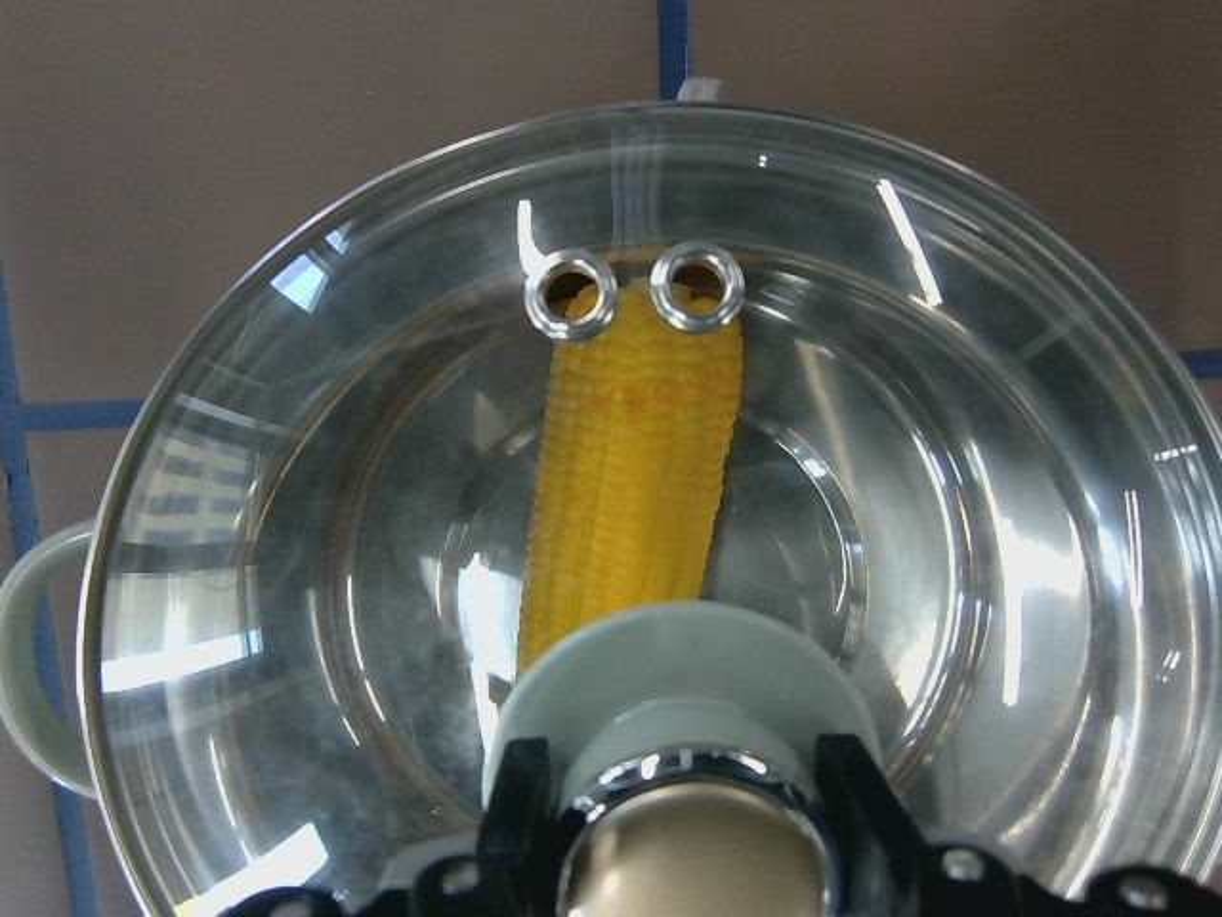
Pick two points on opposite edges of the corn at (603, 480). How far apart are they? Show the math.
True size ≈ 4.9 cm
Endpoints: (537, 471), (721, 497)
Size in pixels = √((721 − 537)² + (497 − 471)²) = 186 px
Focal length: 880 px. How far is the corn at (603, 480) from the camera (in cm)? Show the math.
Depth = focal length × true size ÷ size in pixels = 880 × 4.9 ÷ 186 = 23.2 cm
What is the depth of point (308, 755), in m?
0.227
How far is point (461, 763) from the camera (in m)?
0.273
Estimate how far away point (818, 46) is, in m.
0.293
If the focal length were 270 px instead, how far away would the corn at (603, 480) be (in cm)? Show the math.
Depth = focal length × true size ÷ size in pixels = 270 × 4.9 ÷ 186 = 7.1 cm
